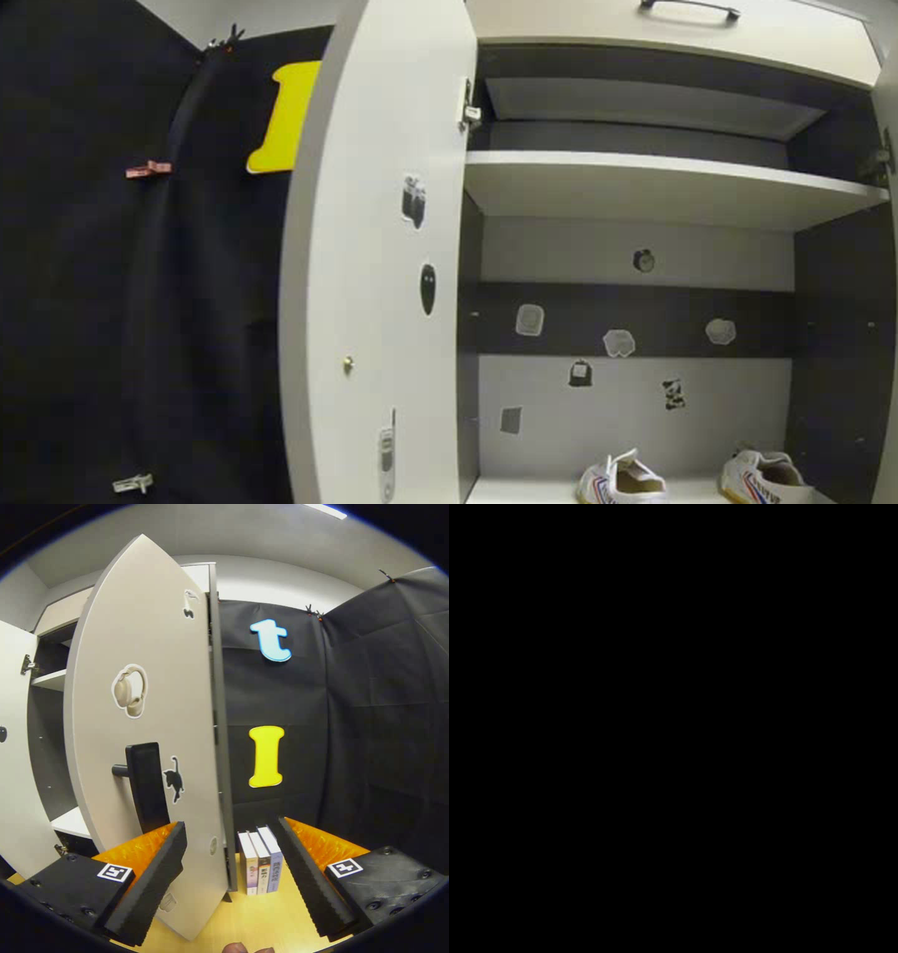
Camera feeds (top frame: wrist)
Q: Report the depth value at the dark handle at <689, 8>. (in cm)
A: 45.3 centimeters
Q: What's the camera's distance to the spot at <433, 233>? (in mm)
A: 369 millimeters
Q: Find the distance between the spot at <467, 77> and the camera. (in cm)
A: 45.9 centimeters
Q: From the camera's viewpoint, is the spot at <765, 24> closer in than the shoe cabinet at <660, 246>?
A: yep
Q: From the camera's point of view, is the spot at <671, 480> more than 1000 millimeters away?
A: nope
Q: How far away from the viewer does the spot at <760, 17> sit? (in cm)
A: 43.2 centimeters
